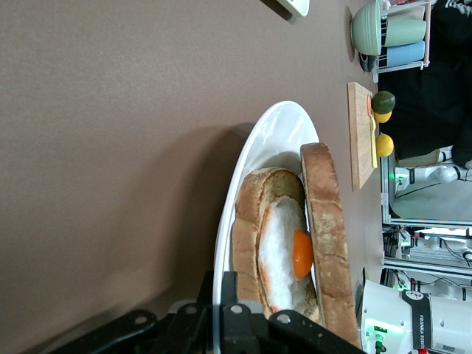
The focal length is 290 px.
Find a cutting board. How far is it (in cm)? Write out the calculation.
Location: (358, 94)
Opposite edges: (359, 84), (363, 185)
Span in pixels = √((363 - 359)² + (185 - 84)²) = 101 px
Real span ≈ 24.0 cm
Distance from the camera = focal length · real span / span in pixels = 290 · 24.0 / 101 = 68.9 cm
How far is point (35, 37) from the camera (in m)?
0.100
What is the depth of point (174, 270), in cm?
15.6
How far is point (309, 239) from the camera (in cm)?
20.8
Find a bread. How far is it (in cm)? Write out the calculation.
Location: (323, 200)
Opposite edges: (313, 248), (345, 244)
Span in pixels = √((345 - 313)² + (248 - 244)²) = 32 px
Real span ≈ 1.9 cm
Distance from the camera = focal length · real span / span in pixels = 290 · 1.9 / 32 = 17.2 cm
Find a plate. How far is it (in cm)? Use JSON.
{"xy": [284, 128], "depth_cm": 22.5}
